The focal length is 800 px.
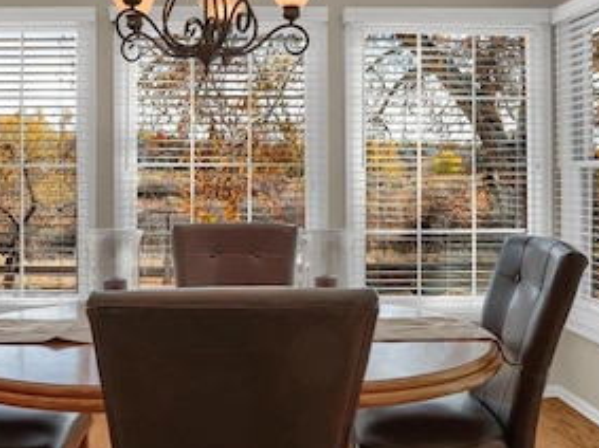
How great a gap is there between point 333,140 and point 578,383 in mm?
1826

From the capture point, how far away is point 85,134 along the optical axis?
4307 millimetres

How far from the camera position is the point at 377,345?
7.52 feet

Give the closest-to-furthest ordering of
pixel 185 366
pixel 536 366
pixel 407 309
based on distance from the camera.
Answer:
pixel 185 366 < pixel 536 366 < pixel 407 309

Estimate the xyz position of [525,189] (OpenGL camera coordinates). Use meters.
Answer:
(1.26, 0.20, -4.55)

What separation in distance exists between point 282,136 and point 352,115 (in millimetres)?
401

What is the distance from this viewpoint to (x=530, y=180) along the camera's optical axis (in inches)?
178

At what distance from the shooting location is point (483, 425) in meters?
2.38

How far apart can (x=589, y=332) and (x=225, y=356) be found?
3103 millimetres

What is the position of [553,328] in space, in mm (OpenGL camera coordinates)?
(687, -280, -2241)

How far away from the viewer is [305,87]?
4.39m

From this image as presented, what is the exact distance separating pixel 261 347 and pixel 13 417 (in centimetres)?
123

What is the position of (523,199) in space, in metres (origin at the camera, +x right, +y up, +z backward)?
(1.25, 0.14, -4.55)

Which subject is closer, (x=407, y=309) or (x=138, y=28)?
(x=138, y=28)

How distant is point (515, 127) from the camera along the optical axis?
4.51 meters

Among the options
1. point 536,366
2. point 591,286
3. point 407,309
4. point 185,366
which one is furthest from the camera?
point 591,286

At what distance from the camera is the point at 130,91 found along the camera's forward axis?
432 centimetres

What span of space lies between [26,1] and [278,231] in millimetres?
2051

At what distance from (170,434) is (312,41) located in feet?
10.4

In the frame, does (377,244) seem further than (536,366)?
Yes

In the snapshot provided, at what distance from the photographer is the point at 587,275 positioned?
4.24 metres

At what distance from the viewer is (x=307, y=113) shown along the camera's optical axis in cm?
440

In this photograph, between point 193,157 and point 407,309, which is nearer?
point 407,309
